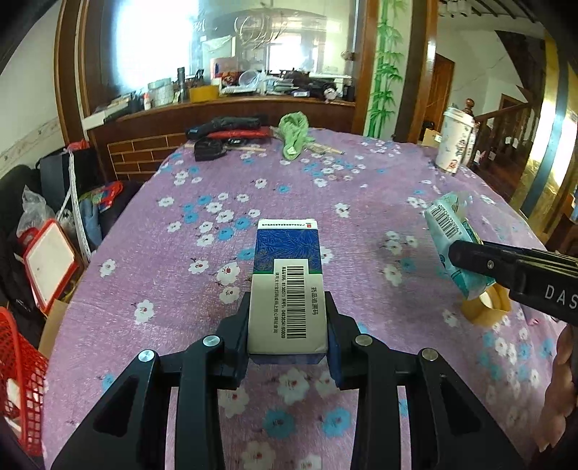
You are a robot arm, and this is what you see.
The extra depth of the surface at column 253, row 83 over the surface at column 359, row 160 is 176 millimetres.
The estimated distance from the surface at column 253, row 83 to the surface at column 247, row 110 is 119 millimetres.
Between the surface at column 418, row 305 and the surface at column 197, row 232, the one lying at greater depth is the surface at column 197, row 232.
